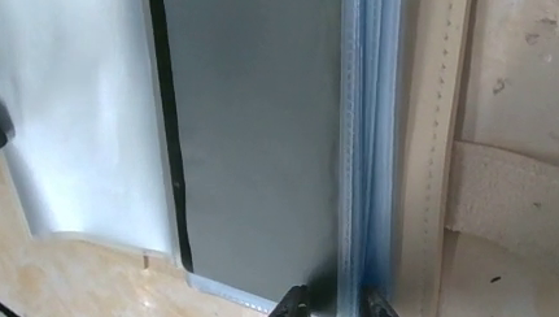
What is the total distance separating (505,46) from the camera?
112 mm

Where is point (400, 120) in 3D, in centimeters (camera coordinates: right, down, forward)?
(2.7, -0.8, 12.4)

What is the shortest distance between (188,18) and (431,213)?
75 millimetres

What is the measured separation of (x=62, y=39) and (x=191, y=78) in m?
0.05

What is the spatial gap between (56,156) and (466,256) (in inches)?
5.27

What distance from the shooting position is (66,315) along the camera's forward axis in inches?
9.81

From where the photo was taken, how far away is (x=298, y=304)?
124 mm

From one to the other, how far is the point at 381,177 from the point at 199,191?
56 mm

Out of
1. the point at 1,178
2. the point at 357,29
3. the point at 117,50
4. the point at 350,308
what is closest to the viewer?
the point at 357,29

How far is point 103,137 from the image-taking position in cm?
17.8

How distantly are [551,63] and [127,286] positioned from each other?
0.17 meters

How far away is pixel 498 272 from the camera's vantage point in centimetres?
12.6

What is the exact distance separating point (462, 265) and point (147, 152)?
0.313 feet

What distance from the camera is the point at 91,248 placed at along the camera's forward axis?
222 millimetres

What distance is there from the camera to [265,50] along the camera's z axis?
13.3 centimetres

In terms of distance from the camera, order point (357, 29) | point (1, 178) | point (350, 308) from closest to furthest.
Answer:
point (357, 29) < point (350, 308) < point (1, 178)

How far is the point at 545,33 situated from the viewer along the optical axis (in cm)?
10.7

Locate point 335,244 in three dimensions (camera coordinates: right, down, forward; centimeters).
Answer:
(1.4, 2.1, 13.7)

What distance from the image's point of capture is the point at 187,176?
6.35 inches

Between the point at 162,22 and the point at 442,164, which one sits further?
the point at 162,22

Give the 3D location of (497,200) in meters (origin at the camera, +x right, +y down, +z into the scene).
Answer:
(0.048, 0.009, 0.119)

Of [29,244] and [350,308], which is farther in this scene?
[29,244]
